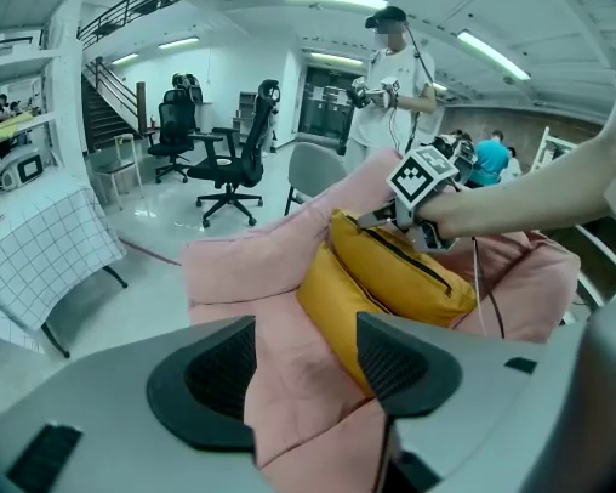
Which is the far one, the spot at (354, 261) or the person located at (404, 81)?
the person located at (404, 81)
What distance separates the person located at (404, 81) from the spot at (354, 261)?
1.11 meters
what is distance of the spot at (256, 245) to the camera
0.45 meters
The spot at (372, 107) — depth?
0.85 meters
Distance of the spot at (280, 243) relative to the spot at (256, 245)?
0.06 meters
Range to the spot at (280, 243)?
0.47 meters
camera to the spot at (240, 124) distance pls
3.34 meters
